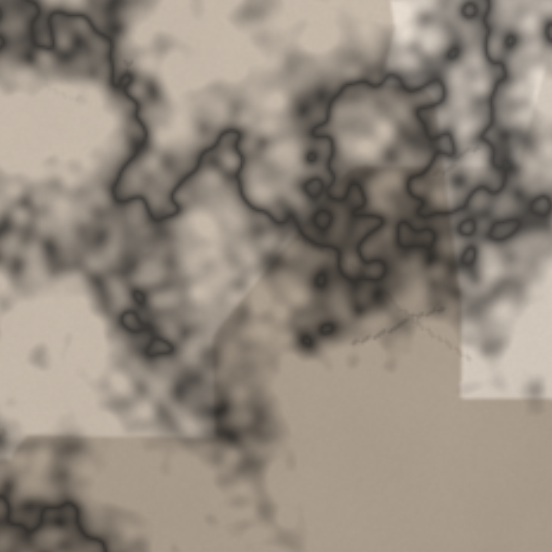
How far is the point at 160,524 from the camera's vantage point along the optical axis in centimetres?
14.5

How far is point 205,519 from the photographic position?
14.4 cm

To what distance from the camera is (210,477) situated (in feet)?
0.474

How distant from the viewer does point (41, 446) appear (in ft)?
0.480
